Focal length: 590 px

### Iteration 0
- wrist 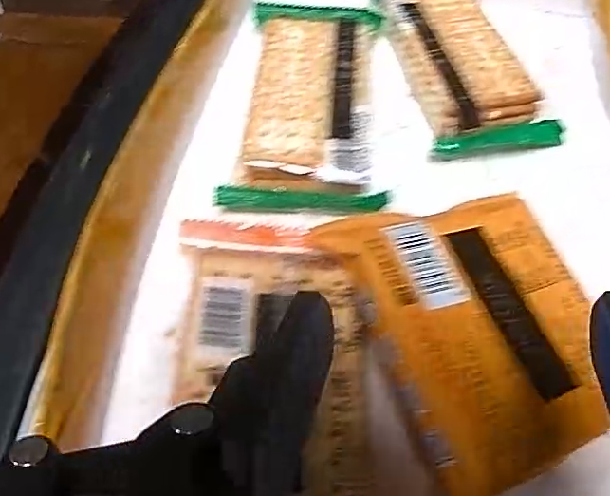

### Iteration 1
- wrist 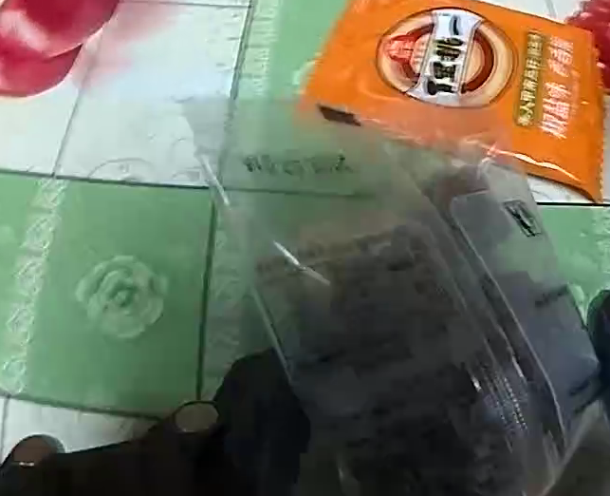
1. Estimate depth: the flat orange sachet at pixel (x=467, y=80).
~160 mm
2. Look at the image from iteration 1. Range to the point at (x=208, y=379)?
~129 mm
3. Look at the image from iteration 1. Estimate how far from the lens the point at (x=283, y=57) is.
~170 mm
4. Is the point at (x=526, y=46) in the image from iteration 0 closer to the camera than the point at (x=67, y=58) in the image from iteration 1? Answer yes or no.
No
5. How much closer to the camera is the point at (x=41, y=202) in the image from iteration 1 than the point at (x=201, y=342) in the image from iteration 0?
23 mm
